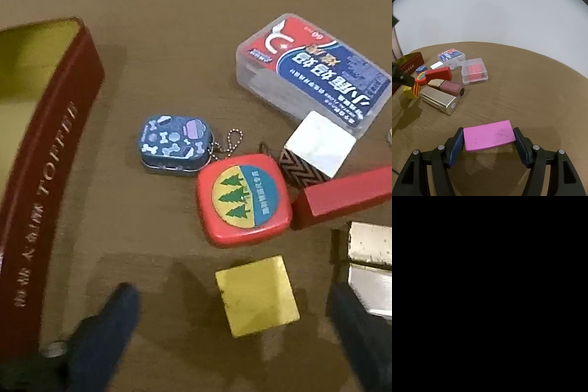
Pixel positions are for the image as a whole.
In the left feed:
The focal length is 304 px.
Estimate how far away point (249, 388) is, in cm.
14.9
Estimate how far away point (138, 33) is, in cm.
22.6
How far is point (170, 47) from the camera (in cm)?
21.9
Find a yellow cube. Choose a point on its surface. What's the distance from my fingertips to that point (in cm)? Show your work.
Where the fingertips would meet: pixel (236, 284), depth: about 13.1 cm
Yellow cube: pixel (256, 295), depth: about 13.3 cm
Forward = object depth - fingertip depth = 13.3 - 13.1 = 0.2 cm
Right of the fingertips: about 0.9 cm
Down from the fingertips: about 0.6 cm
Straight-line distance = sqrt(forward^2 + right^2 + down^2) = sqrt(0.2^2 + 0.9^2 + 0.6^2) = 1.1 cm
